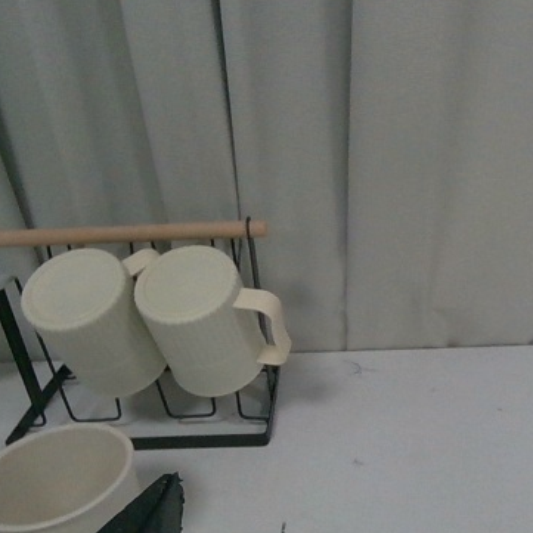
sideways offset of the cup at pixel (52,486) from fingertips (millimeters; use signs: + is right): -214
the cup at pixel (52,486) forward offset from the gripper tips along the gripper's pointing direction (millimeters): 222
